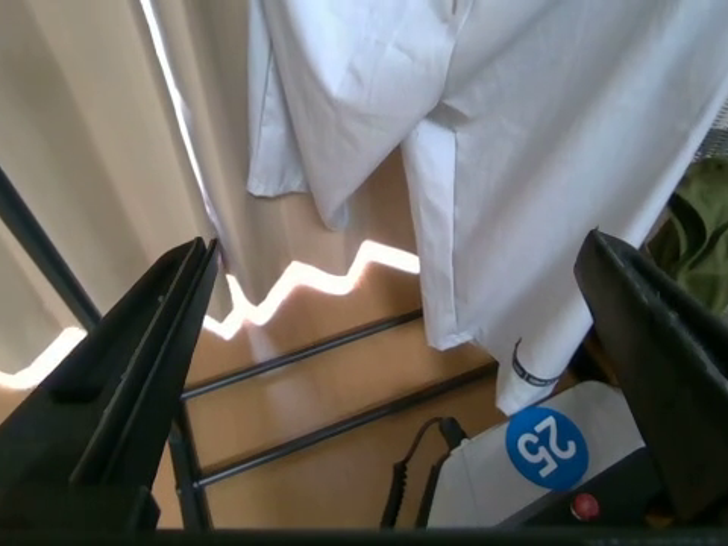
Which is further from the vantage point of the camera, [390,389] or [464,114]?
[390,389]

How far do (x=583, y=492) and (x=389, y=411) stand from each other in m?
0.363

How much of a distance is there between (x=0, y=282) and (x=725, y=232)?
3.347ft

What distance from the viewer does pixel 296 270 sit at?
3.359 ft

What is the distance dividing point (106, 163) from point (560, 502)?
75.3cm

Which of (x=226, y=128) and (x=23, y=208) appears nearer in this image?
(x=23, y=208)

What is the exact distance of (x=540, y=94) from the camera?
40.3 centimetres

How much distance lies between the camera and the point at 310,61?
0.481 metres

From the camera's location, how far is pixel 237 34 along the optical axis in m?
0.608

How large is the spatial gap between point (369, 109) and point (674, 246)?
1.416ft

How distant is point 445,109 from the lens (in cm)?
48.3

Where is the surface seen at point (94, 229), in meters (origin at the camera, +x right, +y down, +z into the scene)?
(-0.411, -0.066, 0.748)

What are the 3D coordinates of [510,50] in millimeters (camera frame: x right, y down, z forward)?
(113, -172, 381)

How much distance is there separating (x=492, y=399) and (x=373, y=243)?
0.388m

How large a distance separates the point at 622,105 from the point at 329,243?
69.5cm

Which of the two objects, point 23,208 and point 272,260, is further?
point 272,260

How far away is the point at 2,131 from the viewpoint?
58.2 centimetres

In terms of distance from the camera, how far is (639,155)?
0.363m

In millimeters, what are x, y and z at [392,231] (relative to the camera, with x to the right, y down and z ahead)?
(56, -85, 1007)

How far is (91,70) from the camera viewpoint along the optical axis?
0.584 metres

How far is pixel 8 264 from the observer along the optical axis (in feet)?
2.482

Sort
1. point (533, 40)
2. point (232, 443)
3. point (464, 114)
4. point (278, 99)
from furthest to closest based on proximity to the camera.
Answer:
point (232, 443) → point (278, 99) → point (464, 114) → point (533, 40)

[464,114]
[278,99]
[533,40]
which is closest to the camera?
[533,40]
